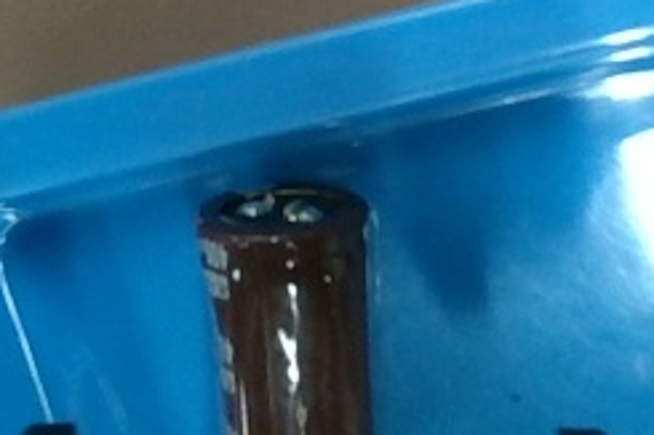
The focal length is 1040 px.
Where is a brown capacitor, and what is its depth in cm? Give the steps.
Location: (292, 372)
Edges: (220, 379), (369, 373)
Span in the image = sqrt((369 - 220)^2 + (379 - 373)^2) = 149 px
Physical span ≈ 2.5 cm
Distance from the camera = focal length * physical span / span in the image = 1040 * 2.5 / 149 = 17.4 cm
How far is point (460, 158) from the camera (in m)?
0.189
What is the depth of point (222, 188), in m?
0.192
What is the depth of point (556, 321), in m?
0.196
